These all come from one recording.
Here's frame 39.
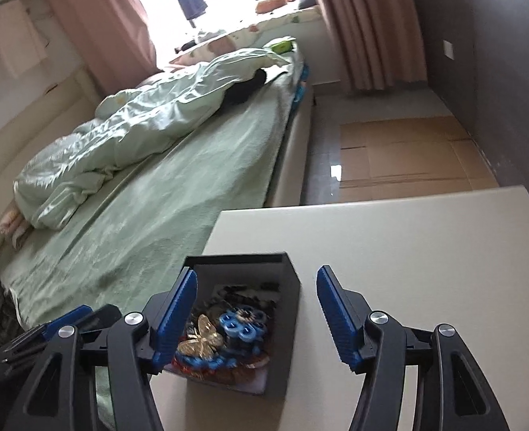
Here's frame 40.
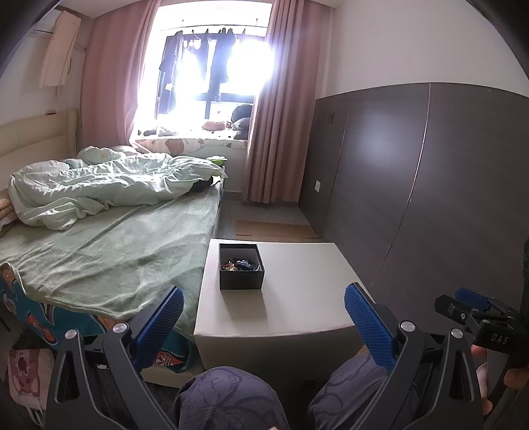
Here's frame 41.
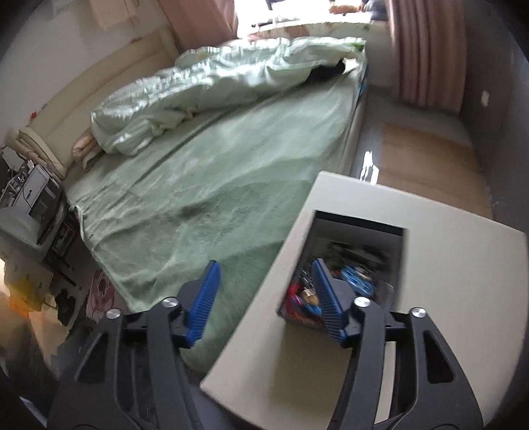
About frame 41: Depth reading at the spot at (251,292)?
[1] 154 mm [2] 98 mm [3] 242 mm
3
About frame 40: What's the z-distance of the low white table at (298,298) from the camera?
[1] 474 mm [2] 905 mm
1
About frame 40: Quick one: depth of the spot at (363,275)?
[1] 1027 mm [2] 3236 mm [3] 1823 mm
1
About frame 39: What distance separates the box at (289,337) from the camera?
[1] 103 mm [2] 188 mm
2
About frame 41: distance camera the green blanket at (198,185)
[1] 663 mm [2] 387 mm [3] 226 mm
2
